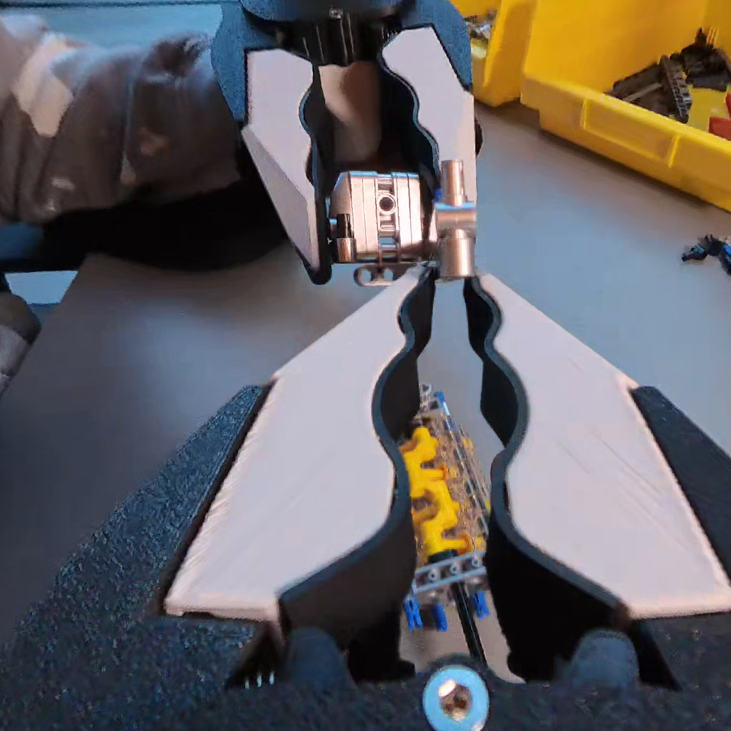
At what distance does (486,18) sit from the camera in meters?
0.626

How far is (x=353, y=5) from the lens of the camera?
0.225m

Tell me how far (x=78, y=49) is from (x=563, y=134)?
0.345 metres

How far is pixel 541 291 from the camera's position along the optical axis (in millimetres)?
333

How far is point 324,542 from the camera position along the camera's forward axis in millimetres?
73

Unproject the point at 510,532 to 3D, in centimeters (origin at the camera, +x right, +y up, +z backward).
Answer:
(1.9, -2.1, -7.1)

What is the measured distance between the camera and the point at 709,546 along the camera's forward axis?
6.6 cm

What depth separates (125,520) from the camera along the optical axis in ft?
0.263

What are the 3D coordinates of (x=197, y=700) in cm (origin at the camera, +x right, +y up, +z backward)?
(-1.5, -3.2, -6.1)

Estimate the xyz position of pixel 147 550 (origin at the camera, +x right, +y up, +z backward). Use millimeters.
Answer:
(-25, -22, -76)

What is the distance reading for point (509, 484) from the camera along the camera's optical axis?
0.077 m

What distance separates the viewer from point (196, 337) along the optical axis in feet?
1.113

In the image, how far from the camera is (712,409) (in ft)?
0.859
